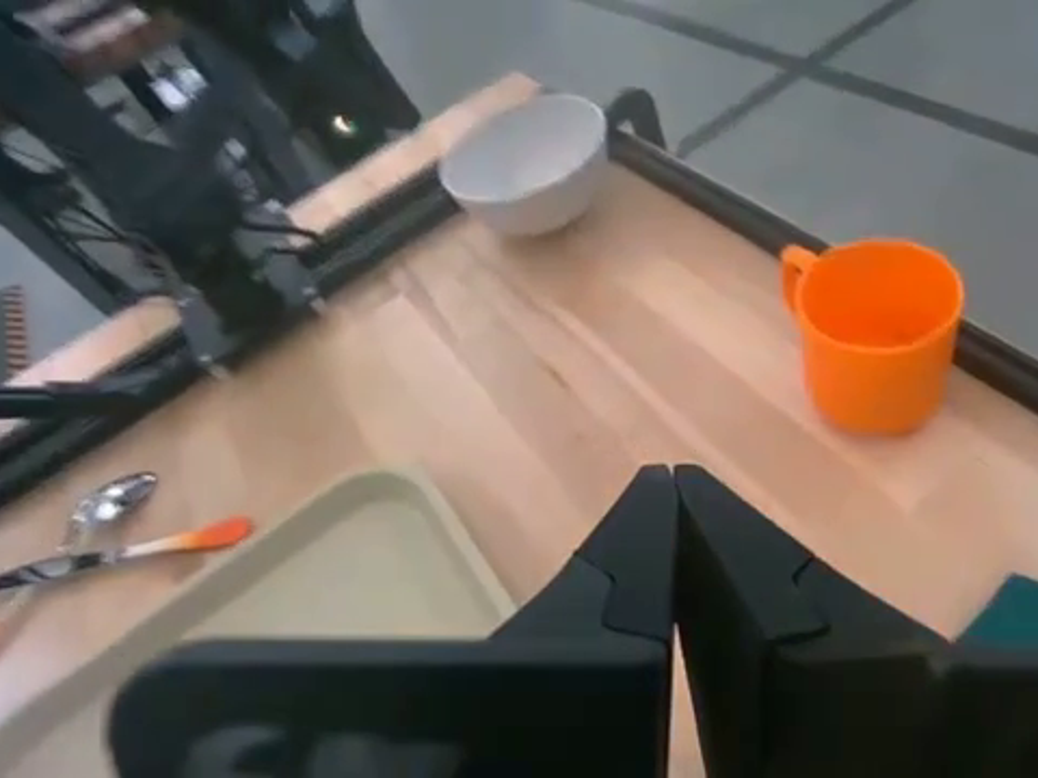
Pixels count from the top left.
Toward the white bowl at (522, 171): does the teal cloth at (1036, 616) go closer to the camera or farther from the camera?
farther
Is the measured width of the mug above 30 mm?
Yes
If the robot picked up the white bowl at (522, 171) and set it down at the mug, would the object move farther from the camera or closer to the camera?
closer
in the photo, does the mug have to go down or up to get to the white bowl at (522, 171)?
up
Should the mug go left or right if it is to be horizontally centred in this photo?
left
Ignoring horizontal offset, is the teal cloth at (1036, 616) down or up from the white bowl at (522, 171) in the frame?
down
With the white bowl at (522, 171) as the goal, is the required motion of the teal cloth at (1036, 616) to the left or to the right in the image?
left
